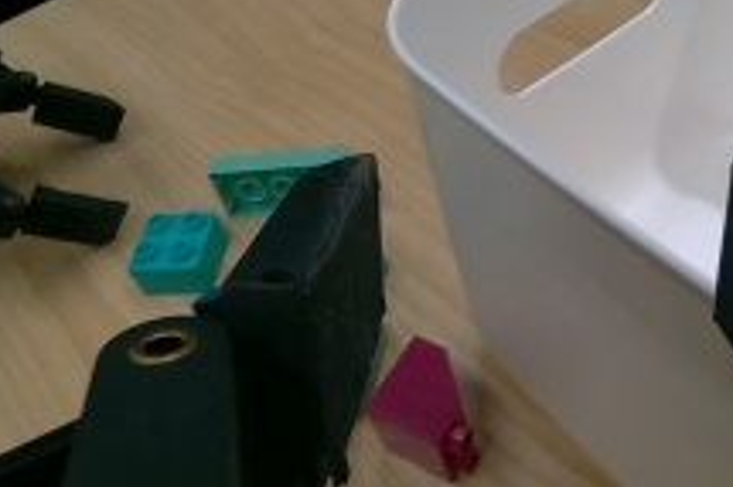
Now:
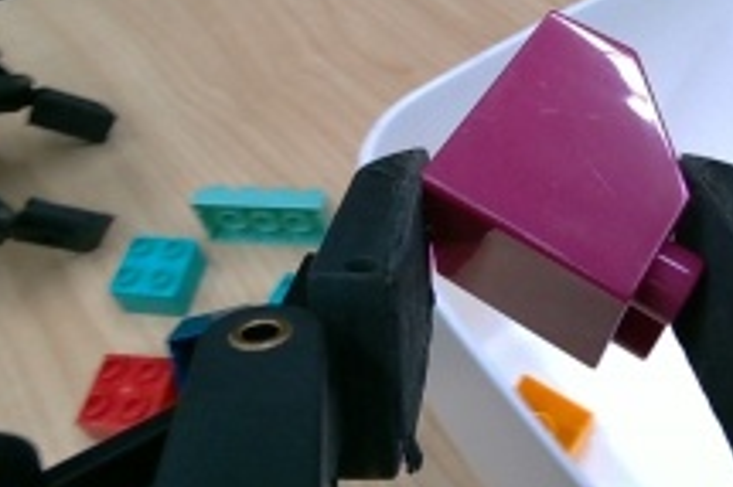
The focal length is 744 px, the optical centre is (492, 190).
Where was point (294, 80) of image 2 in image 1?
[303, 61]
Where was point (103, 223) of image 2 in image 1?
[117, 210]
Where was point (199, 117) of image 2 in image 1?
[208, 106]
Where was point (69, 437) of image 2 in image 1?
hidden
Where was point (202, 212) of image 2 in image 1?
[220, 183]
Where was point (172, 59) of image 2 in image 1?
[176, 57]
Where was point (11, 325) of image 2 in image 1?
[28, 321]
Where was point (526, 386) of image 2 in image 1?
hidden
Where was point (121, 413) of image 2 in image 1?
hidden
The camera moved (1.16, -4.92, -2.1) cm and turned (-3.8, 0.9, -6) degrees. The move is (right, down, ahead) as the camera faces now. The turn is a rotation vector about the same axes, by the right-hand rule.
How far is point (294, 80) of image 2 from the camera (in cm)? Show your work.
Match in image 1: (303, 61)
Lens distortion: small
Corrected for the turn = (303, 61) rotated by (3.8, -0.9, 6) degrees = (305, -11)
Shift in y = -11 − 80 = -91 px
Pixels from centre = -11 − 190 = -201 px
Depth = (focal length × move down − pixels from centre × move ahead) ÷ shift = (744 × (-4.92) − (-201) × (-2.1)) ÷ (-91) = (-3660.48 − 422.1) ÷ (-91) = -4082.58 ÷ (-91) = 44.9 cm
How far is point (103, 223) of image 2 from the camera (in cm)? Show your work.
Match in image 1: (117, 210)
Lens distortion: small
Corrected for the turn = (117, 210) rotated by (3.8, -0.9, 6) degrees = (104, 120)
Shift in y = 120 − 223 = -103 px
Pixels from centre = 120 − 190 = -70 px
Depth = (focal length × move down − pixels from centre × move ahead) ÷ shift = (744 × (-4.92) − (-70) × (-2.1)) ÷ (-103) = (-3660.48 − 147) ÷ (-103) = -3807.48 ÷ (-103) = 37.0 cm
